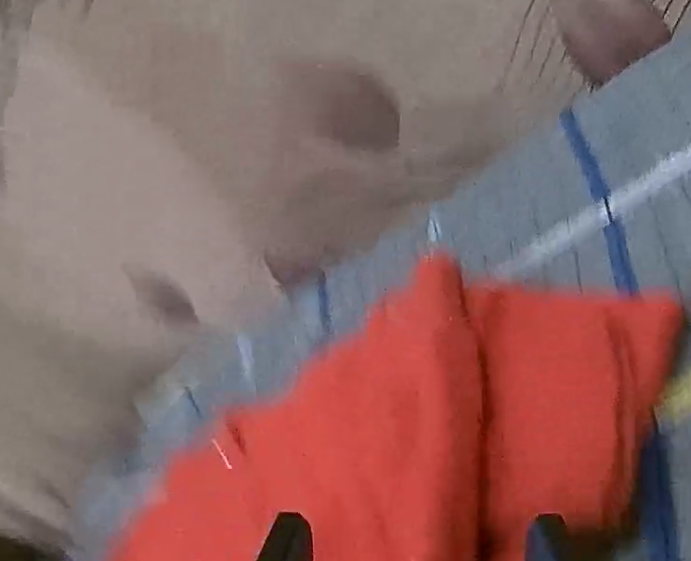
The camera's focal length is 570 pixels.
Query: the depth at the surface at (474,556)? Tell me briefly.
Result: Depth: 13.4 centimetres.
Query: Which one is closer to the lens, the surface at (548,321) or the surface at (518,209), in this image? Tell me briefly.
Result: The surface at (548,321), it seems.
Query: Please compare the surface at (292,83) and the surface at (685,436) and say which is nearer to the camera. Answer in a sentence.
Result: The surface at (685,436) sits closer.
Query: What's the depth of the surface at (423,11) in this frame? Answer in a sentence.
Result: It's roughly 27.5 centimetres from the lens.
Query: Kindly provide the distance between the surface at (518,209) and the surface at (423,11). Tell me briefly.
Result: ~11.6 centimetres
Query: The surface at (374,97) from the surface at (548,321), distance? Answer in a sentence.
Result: I'd say 18.1 centimetres.
